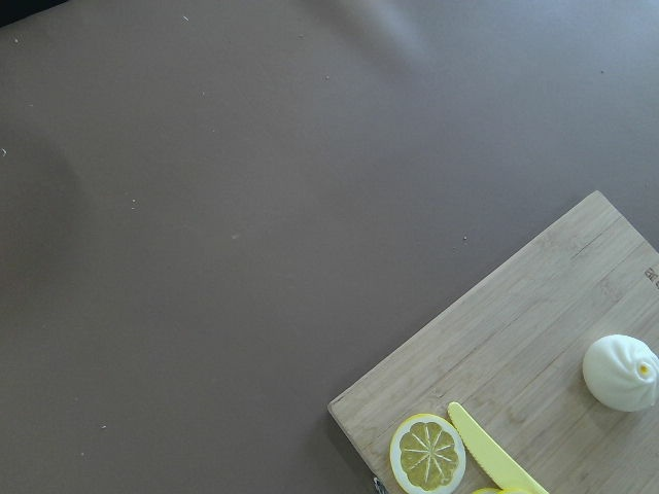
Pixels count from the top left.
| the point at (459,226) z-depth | 44.6 cm. |
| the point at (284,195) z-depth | 43.5 cm. |
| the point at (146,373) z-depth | 36.9 cm. |
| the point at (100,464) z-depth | 34.4 cm. |
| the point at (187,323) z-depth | 38.6 cm. |
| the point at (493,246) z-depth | 44.3 cm. |
